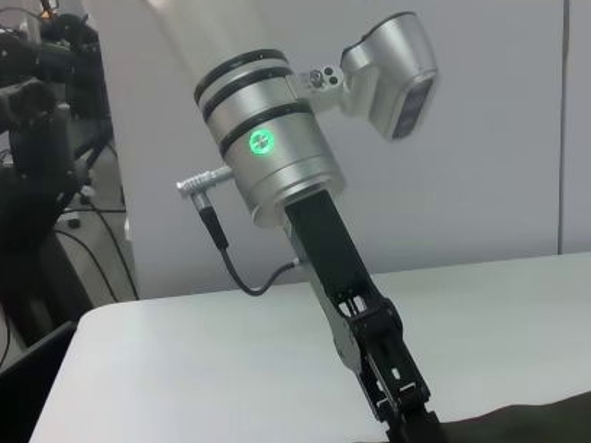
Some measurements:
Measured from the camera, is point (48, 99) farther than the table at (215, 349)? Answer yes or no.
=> Yes
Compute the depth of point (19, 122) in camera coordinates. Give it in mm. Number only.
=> 1428
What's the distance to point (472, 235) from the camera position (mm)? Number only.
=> 824
